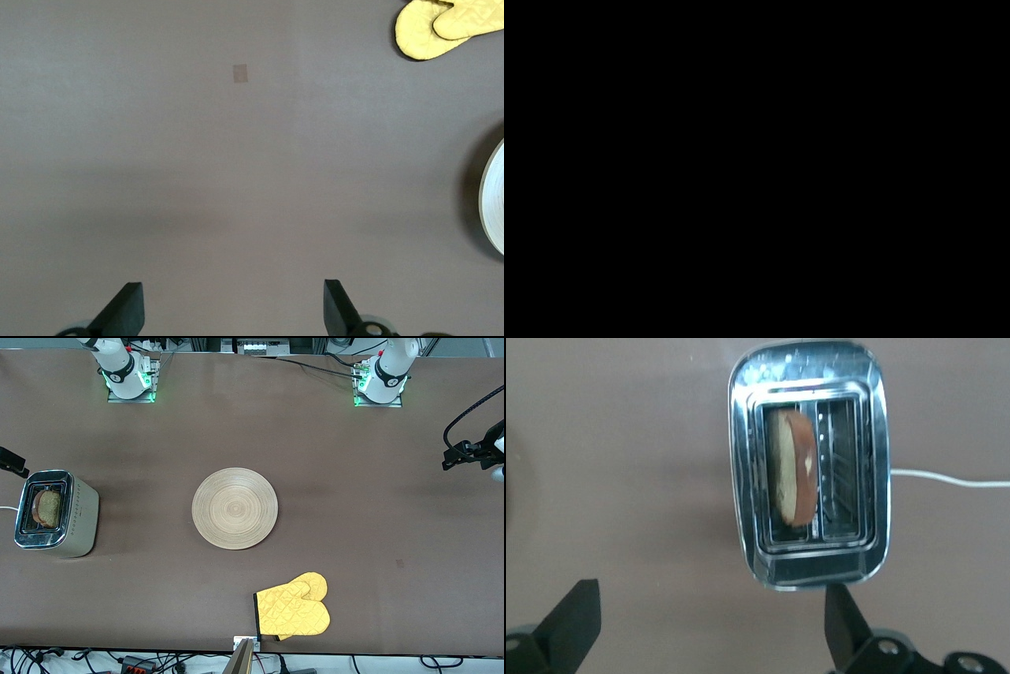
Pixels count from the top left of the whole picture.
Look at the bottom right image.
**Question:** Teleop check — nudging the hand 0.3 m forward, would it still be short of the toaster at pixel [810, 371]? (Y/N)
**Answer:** N

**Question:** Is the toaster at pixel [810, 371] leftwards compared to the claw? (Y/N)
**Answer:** N

